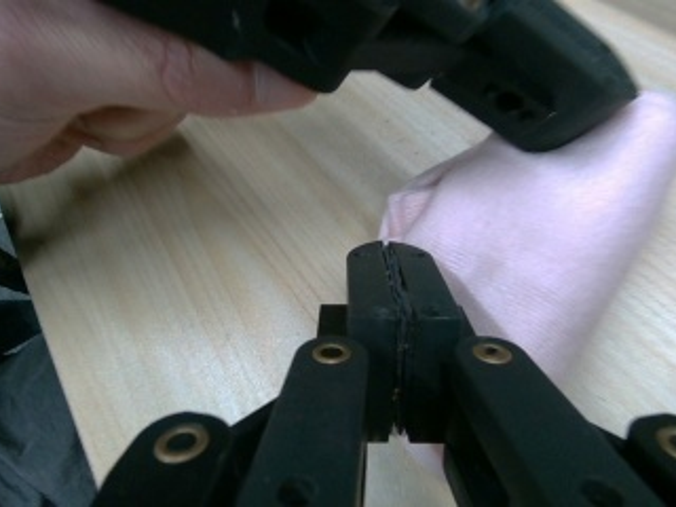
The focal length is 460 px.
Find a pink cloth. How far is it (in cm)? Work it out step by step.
Pixel: (531, 222)
Edge pixels: (468, 150), (635, 252)
Apparent size = sqrt((635 - 468)**2 + (252 - 150)**2) = 196 px
Physical size ~ 4.2 cm
Depth = focal length * physical size / apparent size = 460 * 4.2 / 196 = 9.9 cm
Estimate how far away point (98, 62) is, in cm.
8.3
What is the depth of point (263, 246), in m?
0.143
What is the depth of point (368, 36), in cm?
7.1
